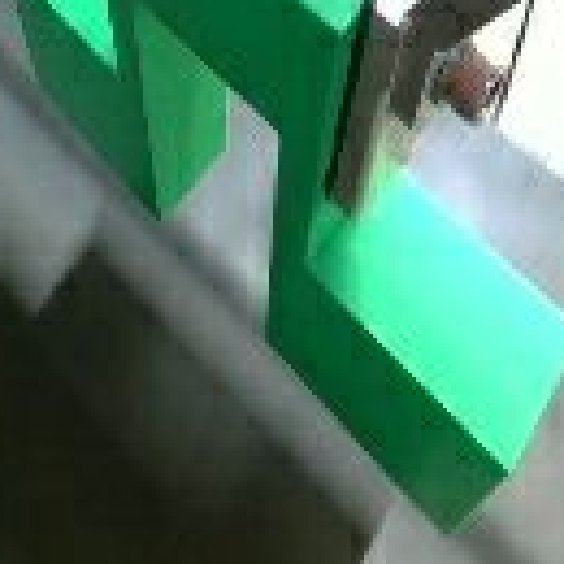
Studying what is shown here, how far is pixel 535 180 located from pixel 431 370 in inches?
13.15

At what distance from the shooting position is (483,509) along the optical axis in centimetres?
36.1

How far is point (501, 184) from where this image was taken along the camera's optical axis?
0.441m

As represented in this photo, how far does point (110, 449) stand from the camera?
0.703 ft

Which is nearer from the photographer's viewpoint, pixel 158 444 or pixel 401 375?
pixel 401 375

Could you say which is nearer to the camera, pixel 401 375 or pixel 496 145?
pixel 401 375

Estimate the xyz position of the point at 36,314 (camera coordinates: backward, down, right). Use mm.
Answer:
(-244, 9, -90)

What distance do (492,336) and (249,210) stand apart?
0.273 metres

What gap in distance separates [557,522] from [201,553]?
8.90 inches

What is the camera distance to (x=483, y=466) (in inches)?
5.69

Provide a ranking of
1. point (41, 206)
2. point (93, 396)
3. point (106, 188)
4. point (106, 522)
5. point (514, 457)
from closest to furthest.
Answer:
point (514, 457) < point (106, 522) < point (93, 396) < point (41, 206) < point (106, 188)

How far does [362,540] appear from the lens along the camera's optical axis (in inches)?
8.57

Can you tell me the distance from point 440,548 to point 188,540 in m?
0.165

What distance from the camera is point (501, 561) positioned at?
35.4 cm

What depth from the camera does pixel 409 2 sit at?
10.4 cm

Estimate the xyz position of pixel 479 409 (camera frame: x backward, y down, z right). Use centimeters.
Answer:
(-14.3, 1.9, 3.9)

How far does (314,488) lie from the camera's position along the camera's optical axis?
22.6cm

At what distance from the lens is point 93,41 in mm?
168

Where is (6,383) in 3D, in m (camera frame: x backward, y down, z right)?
(-0.206, 0.024, -0.086)

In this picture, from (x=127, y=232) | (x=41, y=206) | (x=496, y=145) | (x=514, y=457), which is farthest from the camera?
(x=496, y=145)

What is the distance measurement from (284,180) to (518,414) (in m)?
0.058

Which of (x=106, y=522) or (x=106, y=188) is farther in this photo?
(x=106, y=188)

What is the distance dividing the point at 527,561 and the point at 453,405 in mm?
240
